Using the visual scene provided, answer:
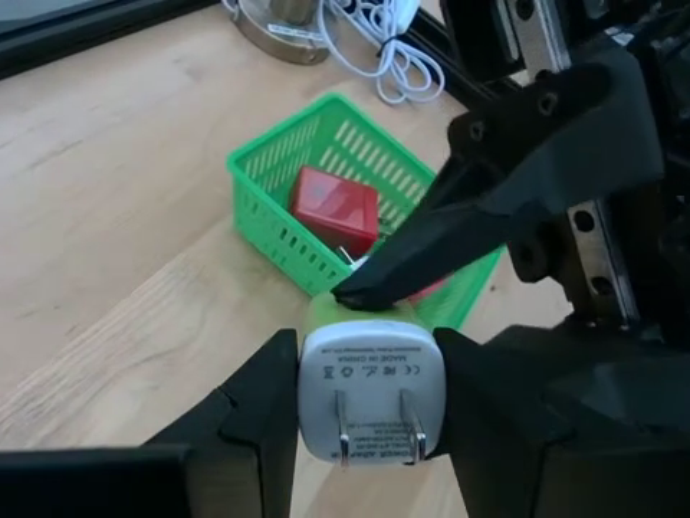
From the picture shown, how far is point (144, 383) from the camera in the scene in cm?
22.3

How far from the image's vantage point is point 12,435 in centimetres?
18.9

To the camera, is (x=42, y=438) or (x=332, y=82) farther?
(x=332, y=82)

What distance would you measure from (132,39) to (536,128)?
1.077 feet

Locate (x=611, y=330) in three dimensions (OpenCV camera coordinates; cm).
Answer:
(7.8, 2.1, 14.0)

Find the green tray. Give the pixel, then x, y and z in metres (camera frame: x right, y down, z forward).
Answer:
(289, 144), at (-0.035, -0.071, 0.290)

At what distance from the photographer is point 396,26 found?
0.446m

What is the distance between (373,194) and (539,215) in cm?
20.6

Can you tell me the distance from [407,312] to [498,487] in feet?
0.136

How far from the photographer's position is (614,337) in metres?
0.135

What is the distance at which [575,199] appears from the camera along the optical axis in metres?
0.113

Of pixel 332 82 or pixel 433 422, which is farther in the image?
pixel 332 82

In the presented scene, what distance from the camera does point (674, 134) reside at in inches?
4.79

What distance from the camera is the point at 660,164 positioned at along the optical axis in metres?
0.107

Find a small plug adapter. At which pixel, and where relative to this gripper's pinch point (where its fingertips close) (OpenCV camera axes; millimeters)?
[370, 389], offset (1, 6, -16)

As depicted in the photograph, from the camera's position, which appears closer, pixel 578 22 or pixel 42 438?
pixel 578 22

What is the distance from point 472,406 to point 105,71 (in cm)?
33.7

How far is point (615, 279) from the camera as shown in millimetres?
137

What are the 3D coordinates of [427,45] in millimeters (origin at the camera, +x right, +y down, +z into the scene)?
(84, -218, 481)
